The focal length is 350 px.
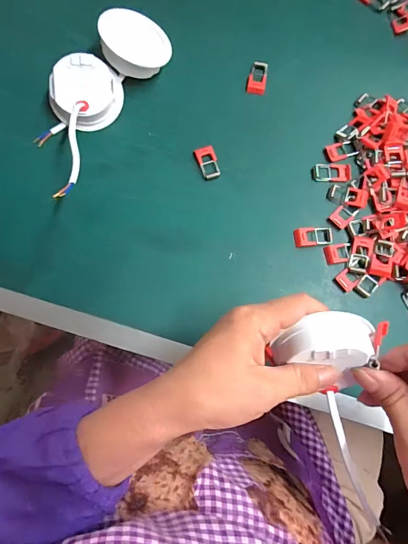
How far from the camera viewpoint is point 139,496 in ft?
0.949

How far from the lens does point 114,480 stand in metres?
0.234

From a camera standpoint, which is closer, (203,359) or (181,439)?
(203,359)

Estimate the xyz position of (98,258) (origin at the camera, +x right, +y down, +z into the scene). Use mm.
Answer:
(-102, -13, 342)

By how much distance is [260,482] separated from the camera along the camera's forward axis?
328 mm

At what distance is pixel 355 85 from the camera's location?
388mm

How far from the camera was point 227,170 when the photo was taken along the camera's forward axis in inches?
14.17

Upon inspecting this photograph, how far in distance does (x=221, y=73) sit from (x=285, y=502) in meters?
0.427

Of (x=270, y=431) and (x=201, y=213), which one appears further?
(x=270, y=431)

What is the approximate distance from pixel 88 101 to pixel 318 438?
0.460m

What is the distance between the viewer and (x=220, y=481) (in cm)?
30.0

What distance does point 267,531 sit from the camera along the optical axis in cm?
27.8

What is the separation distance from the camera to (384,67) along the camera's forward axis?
1.290ft

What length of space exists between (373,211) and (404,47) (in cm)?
20.7

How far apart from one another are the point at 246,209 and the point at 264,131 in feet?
0.299

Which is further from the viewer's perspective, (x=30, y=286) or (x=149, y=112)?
(x=149, y=112)

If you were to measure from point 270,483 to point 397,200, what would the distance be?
11.76 inches

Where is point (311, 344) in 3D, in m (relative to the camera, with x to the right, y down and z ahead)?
(0.068, 0.046, 0.225)

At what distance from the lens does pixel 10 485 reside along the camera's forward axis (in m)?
0.216

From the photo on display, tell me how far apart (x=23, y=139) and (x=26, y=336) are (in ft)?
2.108

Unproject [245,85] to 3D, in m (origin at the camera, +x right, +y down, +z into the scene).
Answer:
(0.045, -0.202, 0.384)

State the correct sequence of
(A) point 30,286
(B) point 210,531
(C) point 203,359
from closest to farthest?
(C) point 203,359 < (B) point 210,531 < (A) point 30,286

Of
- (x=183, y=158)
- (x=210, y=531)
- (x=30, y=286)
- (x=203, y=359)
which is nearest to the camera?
(x=203, y=359)
